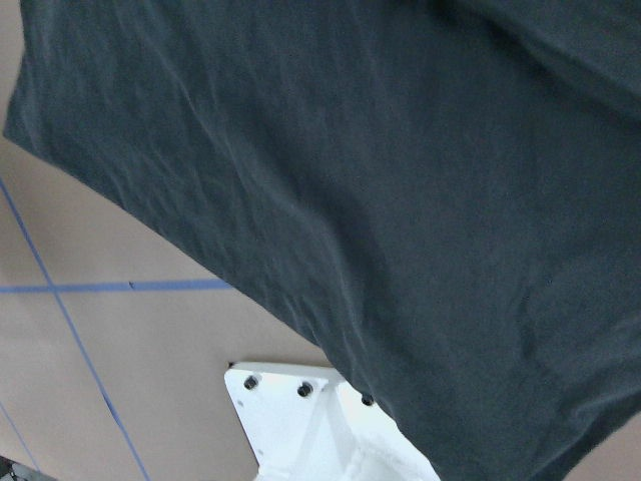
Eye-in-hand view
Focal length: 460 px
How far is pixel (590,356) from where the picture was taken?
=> 10.4 inches
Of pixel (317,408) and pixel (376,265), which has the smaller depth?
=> pixel (376,265)
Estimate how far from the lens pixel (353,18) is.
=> 10.0 inches
